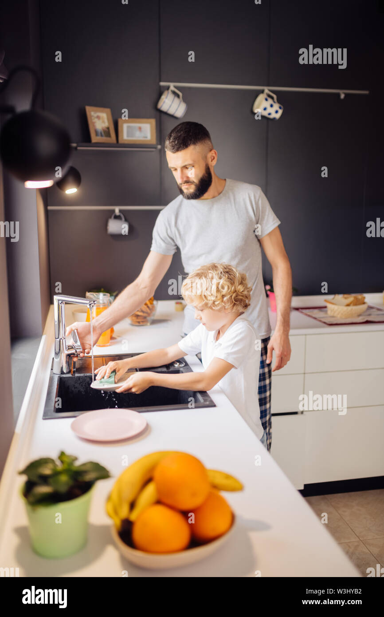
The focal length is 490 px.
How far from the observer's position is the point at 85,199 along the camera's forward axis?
8.95ft

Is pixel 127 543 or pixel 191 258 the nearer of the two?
pixel 127 543

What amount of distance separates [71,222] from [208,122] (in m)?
0.96

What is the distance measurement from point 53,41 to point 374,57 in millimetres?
1814

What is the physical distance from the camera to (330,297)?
3.02 meters

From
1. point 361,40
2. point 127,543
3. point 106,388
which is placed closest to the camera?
point 127,543

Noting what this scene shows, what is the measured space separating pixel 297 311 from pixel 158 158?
3.84 ft

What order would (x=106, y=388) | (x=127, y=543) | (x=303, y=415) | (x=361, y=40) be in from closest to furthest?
(x=127, y=543)
(x=106, y=388)
(x=303, y=415)
(x=361, y=40)

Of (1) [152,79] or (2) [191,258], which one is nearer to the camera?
(2) [191,258]

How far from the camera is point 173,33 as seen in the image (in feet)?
8.73

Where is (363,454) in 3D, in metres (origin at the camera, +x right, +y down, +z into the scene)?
(0.87, 0.74, 2.50)

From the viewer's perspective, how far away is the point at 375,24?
284cm

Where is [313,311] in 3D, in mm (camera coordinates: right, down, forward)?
(683, 19, 2764)

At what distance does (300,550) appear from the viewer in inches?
28.5

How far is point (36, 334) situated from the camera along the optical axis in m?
2.17

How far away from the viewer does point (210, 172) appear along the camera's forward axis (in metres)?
1.89

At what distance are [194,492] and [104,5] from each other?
105 inches

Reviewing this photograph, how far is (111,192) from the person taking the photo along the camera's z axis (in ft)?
9.03

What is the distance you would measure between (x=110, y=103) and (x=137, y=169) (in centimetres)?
37

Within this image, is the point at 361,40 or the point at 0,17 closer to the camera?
the point at 0,17

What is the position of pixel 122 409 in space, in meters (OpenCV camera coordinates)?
(-0.17, 0.25, 1.24)

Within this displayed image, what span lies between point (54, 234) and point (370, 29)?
84.8 inches

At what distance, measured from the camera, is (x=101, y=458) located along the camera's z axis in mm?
1008
